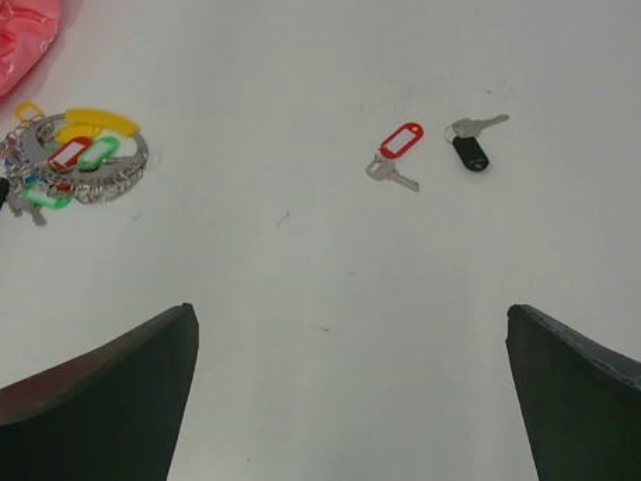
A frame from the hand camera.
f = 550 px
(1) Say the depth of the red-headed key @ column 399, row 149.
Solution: 50.0 cm
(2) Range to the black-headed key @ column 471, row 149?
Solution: 48.0 cm
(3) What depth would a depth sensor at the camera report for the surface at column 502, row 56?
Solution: 53.9 cm
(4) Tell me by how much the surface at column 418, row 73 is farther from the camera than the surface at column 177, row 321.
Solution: 40.8 cm
